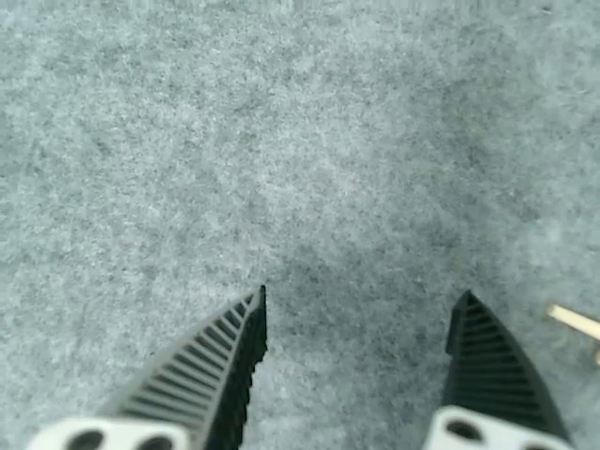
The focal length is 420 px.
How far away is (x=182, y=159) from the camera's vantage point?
0.150m

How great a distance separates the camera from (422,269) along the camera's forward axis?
0.482 ft

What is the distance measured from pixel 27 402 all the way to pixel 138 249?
62 mm

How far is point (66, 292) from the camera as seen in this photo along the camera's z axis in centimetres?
14.6

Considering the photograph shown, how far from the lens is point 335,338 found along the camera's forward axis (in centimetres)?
14.4

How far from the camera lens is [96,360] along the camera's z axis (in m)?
0.143

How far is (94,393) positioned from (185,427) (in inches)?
3.32

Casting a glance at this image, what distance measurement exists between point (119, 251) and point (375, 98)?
0.346 ft

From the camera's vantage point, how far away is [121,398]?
0.081 meters

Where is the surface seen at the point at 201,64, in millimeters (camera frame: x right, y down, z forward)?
(-35, -59, 154)

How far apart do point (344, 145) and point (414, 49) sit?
0.146ft

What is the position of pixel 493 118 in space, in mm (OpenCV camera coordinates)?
(70, -39, 153)

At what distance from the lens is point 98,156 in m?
0.150

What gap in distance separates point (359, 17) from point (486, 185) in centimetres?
7.6

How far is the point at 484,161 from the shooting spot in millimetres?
151

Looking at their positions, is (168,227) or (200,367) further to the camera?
(168,227)

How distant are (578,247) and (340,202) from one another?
0.084 meters

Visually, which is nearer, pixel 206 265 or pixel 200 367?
pixel 200 367

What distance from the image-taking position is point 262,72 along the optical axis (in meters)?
0.154

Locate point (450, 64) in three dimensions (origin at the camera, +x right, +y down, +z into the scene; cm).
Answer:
(5.6, -5.9, 15.5)
